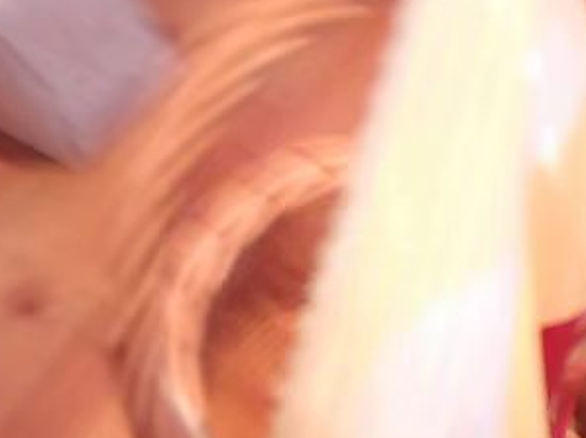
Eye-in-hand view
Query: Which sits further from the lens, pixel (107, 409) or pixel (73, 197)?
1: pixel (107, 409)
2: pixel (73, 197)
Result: 2
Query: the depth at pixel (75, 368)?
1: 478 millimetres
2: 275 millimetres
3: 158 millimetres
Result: 1
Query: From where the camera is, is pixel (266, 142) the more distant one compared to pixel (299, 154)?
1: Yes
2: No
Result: 1
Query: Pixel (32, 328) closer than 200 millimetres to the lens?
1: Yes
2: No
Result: 2
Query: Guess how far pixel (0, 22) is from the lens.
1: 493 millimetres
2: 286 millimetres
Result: 1
